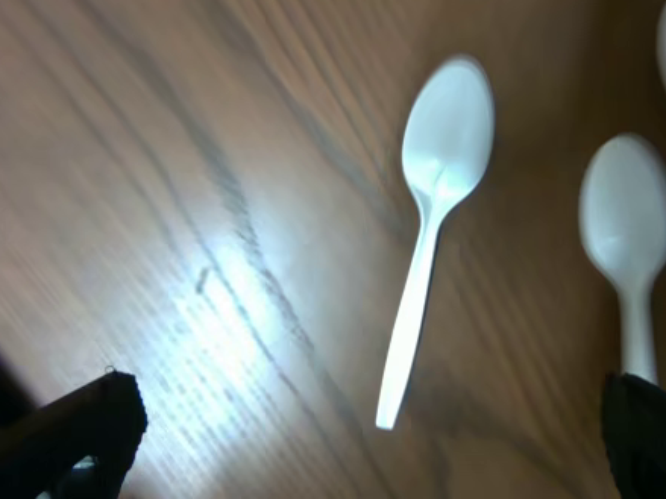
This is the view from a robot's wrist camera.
Should you shift left or right to be lined up with the thin white handle at (404, 340)?
a: left b: right
Answer:
b
if the hand moves 0.06 m straight ahead, does it still fall short of the thin white handle at (404, 340)
a: No b: Yes
Answer:
b
